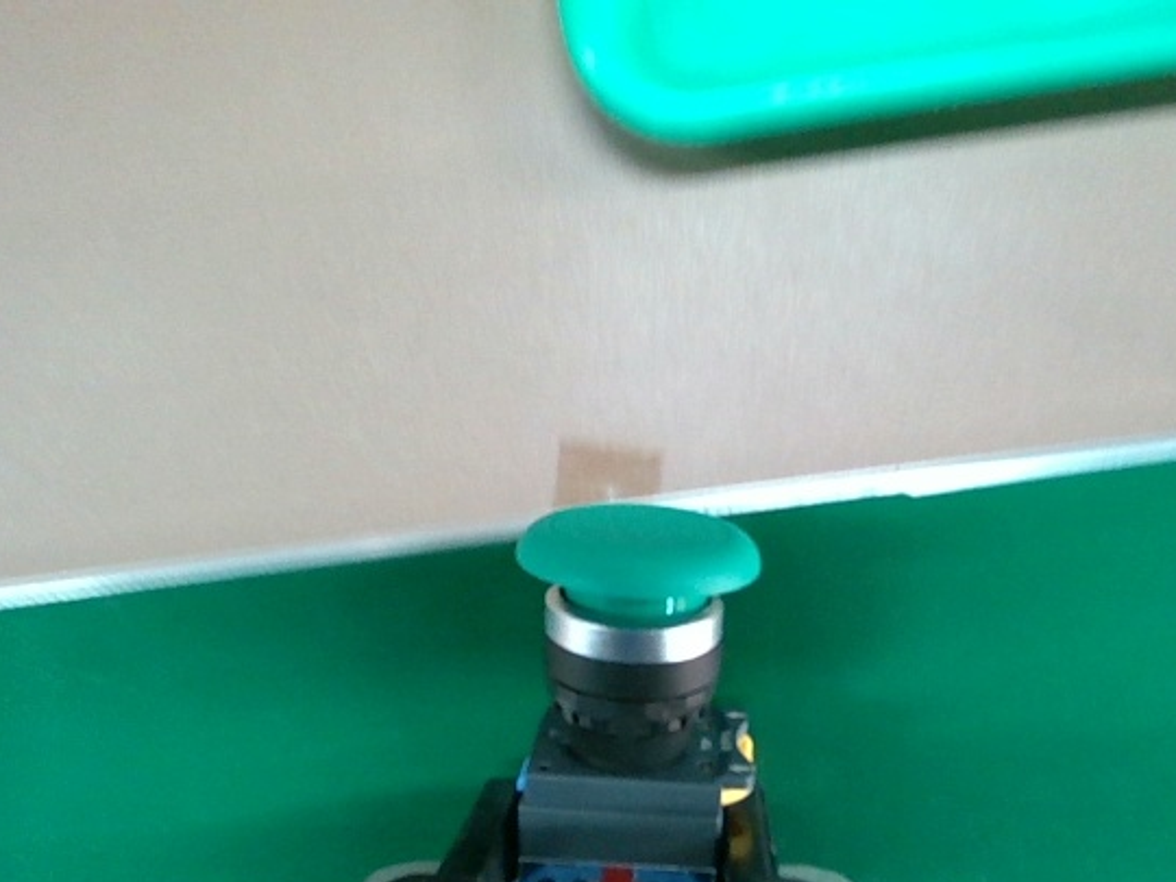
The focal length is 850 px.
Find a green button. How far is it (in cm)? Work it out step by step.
Location: (630, 565)
Endpoints: (521, 565), (758, 565)
Span in pixels = 758 - 521 = 237 px
True span ≈ 3.8 cm
Depth = focal length · true span / span in pixels = 850 · 3.8 / 237 = 13.6 cm
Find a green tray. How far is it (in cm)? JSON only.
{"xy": [684, 70], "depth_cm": 21.9}
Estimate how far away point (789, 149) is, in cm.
22.5
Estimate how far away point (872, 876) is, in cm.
17.6
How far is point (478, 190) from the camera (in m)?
0.227
